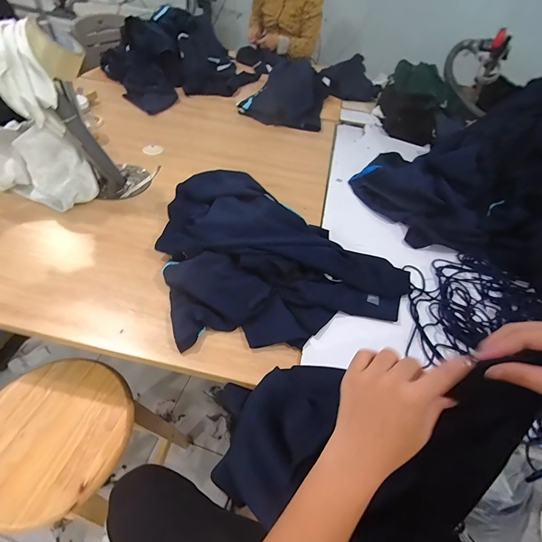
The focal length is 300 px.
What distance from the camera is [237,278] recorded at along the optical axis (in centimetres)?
62.4

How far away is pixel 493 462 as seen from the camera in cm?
30.1

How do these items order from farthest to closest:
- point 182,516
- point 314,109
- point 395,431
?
point 314,109, point 182,516, point 395,431

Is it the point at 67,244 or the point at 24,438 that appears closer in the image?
the point at 24,438

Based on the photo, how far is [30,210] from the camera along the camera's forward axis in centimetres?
76.2

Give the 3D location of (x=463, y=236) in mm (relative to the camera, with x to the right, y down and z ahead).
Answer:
(494, -87, 772)

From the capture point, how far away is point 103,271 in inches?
26.26

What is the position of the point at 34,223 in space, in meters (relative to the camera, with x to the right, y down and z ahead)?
(-0.577, -0.115, 0.735)

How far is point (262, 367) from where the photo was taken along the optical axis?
552mm

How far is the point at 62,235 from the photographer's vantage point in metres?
0.72

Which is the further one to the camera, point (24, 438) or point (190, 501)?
point (24, 438)

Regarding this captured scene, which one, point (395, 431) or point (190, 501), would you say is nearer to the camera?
point (395, 431)

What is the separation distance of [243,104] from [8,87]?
881 millimetres

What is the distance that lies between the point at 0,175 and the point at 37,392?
1.749 ft

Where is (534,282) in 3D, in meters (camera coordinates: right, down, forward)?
(0.625, 0.028, 0.713)

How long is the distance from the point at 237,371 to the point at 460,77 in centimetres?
185.5

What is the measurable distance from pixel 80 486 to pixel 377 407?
56.2cm

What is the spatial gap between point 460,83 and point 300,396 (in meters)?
1.90

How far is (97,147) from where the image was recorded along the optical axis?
78.4cm

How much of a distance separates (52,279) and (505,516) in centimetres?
126.6

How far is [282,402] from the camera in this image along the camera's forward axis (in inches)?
17.13

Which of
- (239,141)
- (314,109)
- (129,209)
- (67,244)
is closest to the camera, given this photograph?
(67,244)

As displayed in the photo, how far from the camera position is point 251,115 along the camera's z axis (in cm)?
129.4
